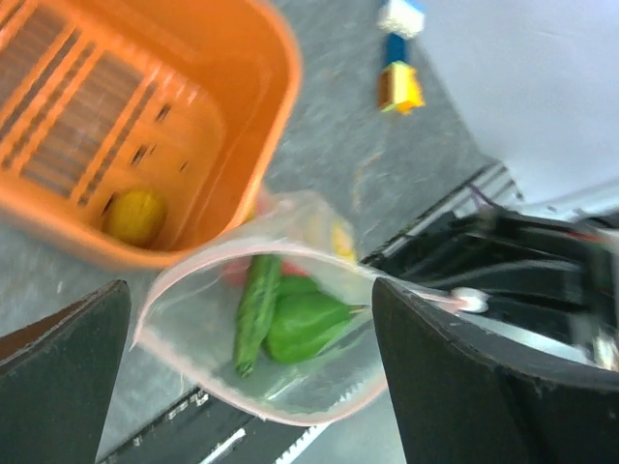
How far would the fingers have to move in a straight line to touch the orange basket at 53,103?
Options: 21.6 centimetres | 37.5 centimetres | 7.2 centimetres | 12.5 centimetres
37.5 centimetres
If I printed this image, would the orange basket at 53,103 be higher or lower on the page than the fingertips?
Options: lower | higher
higher
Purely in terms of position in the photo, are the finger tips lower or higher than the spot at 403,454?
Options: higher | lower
higher
